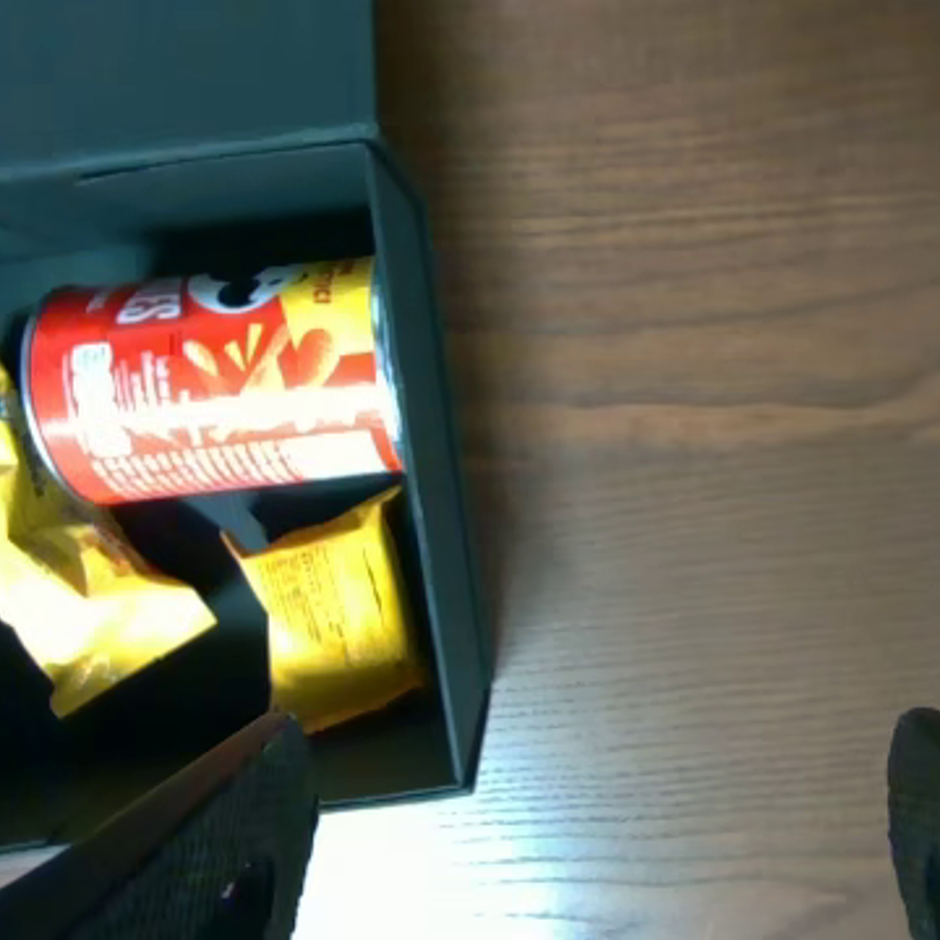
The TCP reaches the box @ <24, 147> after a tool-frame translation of 0.147 m left, 0.056 m up and 0.159 m forward.
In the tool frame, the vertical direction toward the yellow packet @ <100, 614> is down.
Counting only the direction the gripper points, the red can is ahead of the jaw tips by 0.148 m.
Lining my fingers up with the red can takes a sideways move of 0.106 m left.
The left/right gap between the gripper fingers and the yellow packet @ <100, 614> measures 0.156 m left.
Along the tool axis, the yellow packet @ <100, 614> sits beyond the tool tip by 0.151 m.
